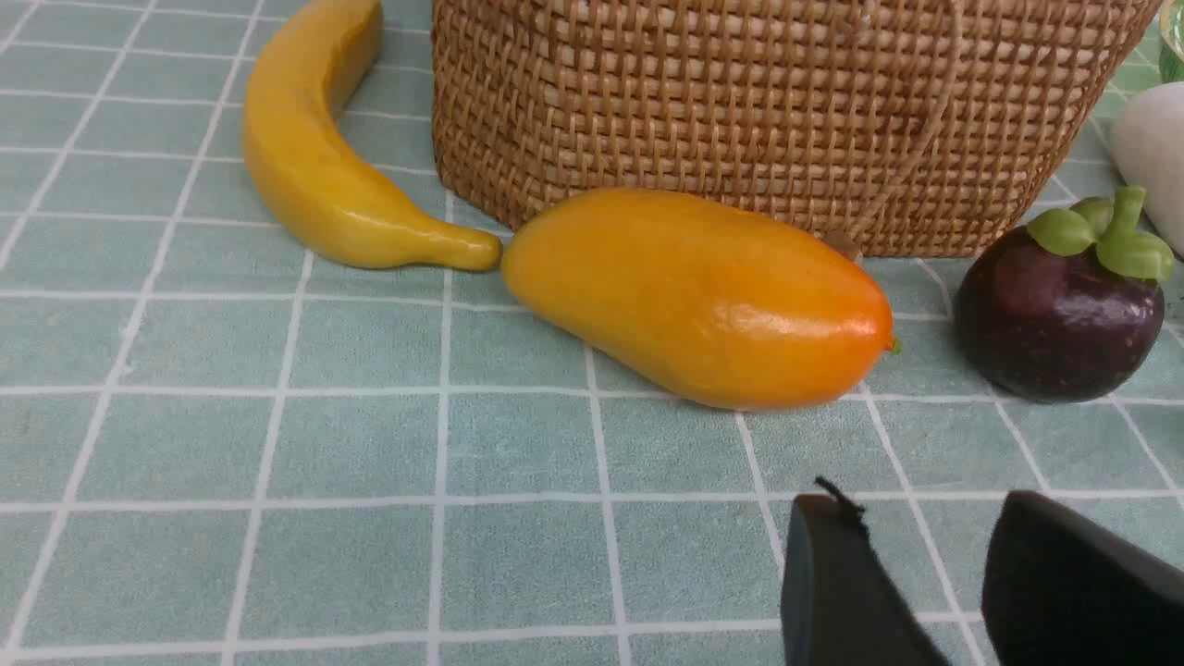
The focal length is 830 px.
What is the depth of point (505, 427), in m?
0.260
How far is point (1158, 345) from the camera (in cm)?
34.1
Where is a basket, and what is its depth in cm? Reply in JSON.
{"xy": [740, 111], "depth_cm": 26.9}
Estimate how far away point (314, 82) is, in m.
0.334
